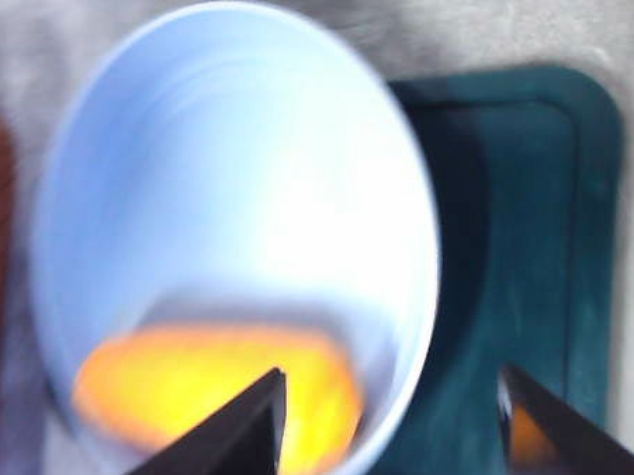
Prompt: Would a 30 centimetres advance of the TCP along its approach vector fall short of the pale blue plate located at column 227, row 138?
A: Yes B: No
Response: B: No

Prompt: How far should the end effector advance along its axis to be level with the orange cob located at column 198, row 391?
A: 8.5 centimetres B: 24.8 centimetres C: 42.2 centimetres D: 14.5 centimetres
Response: A: 8.5 centimetres

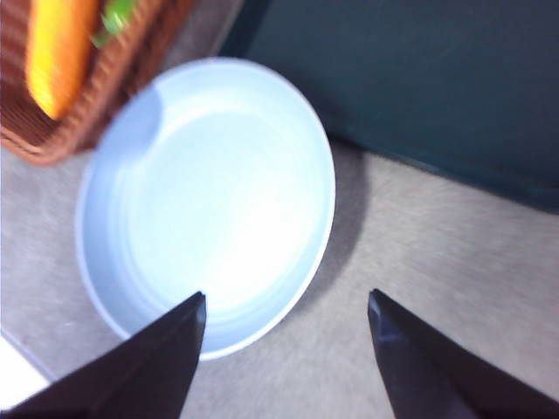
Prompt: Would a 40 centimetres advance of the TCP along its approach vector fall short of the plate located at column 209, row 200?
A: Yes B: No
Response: B: No

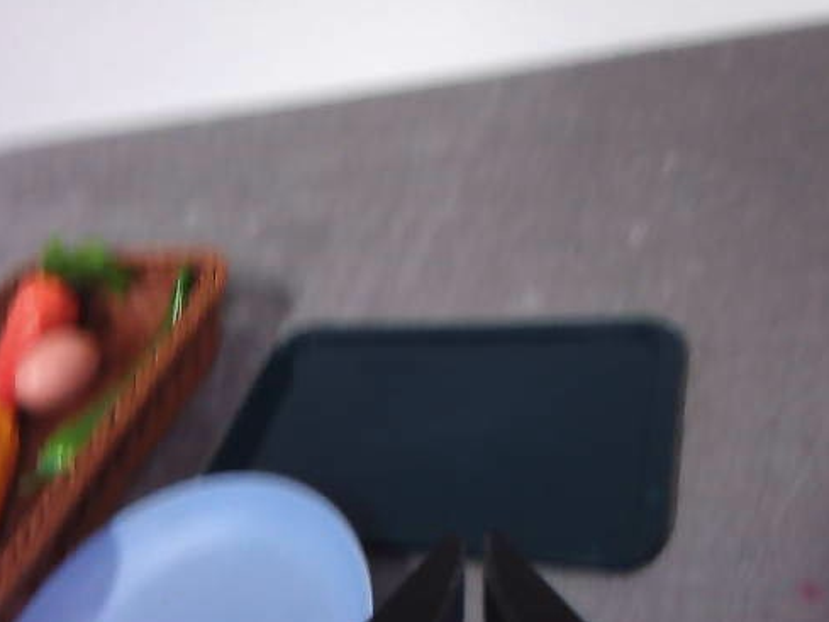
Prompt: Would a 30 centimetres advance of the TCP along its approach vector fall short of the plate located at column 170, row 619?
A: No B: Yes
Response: A: No

